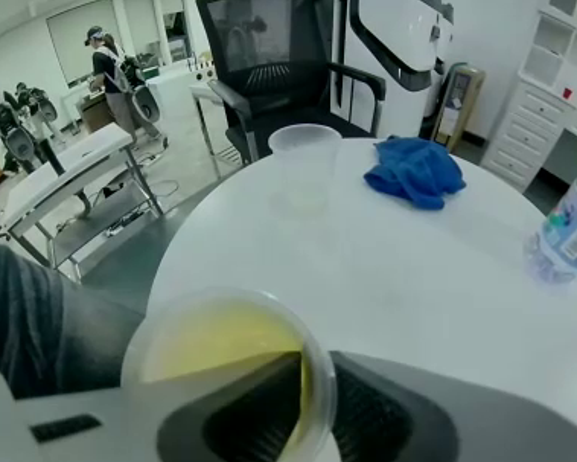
- Is the spot at pixel x=218, y=191 nearer to the camera than the translucent yellowish cup at x=216, y=346, or the other way round?
= translucent yellowish cup at x=216, y=346
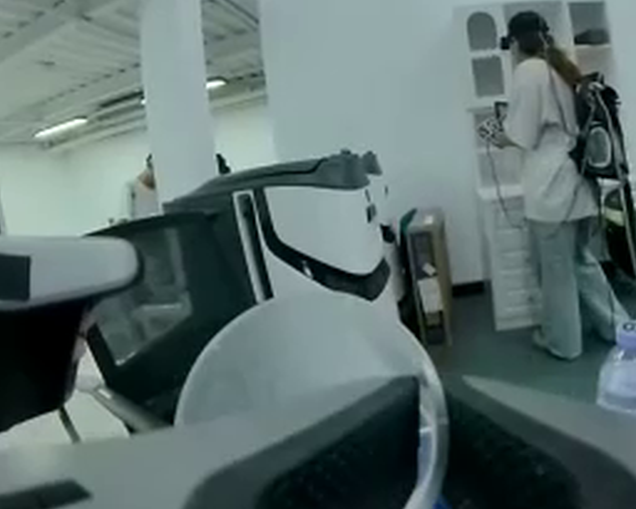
- Is the standing person at x=565, y=182 nearer to the camera than the cup at x=291, y=366, or the other way round?
= cup
